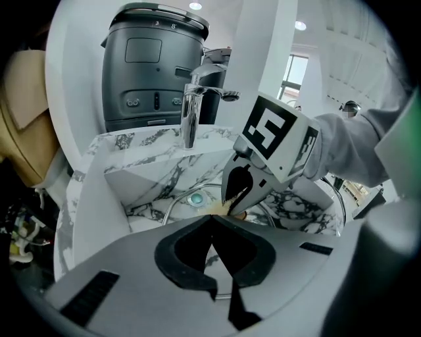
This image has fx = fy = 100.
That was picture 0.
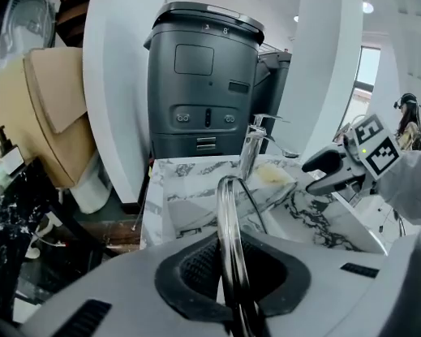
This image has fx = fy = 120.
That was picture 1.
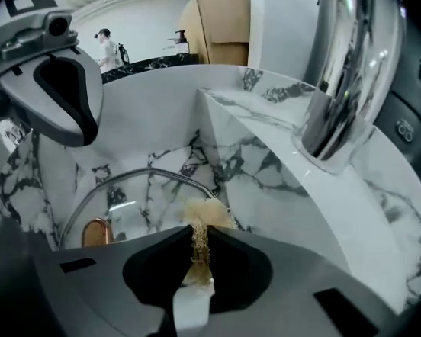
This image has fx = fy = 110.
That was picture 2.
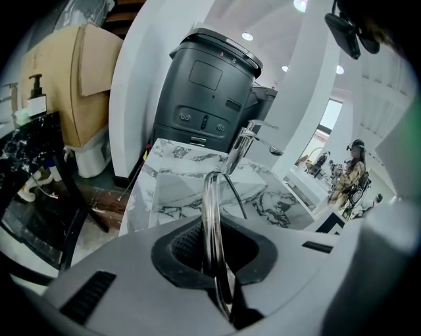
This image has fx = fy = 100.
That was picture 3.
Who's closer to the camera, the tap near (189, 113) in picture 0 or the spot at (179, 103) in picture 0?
The tap near (189, 113) in picture 0, it seems.

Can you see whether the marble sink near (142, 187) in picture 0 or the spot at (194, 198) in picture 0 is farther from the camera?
The spot at (194, 198) in picture 0 is further away.

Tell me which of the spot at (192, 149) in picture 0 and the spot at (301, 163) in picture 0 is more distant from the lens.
I'd go with the spot at (192, 149) in picture 0.

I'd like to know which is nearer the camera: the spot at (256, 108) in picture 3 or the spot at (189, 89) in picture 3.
The spot at (189, 89) in picture 3 is closer.

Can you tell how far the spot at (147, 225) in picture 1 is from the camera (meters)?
Depth: 0.163m.

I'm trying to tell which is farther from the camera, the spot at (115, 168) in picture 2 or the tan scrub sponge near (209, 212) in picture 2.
I'd go with the spot at (115, 168) in picture 2.

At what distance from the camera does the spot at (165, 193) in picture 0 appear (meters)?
Maybe 0.266m.

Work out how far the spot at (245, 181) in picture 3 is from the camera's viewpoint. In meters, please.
0.324m.

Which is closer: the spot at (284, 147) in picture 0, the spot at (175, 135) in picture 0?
The spot at (284, 147) in picture 0 is closest.

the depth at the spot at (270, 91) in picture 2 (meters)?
Looks like 0.137m.

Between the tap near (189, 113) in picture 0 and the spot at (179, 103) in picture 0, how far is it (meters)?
It's about 0.423m.

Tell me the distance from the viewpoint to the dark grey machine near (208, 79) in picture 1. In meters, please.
The depth is 0.485m.

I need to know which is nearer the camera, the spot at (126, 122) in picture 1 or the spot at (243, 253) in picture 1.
It's the spot at (243, 253) in picture 1.

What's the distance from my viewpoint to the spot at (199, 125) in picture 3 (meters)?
Somewhere near 0.579m.

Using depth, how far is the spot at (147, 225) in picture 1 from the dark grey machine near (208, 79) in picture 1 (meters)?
About 0.586m.

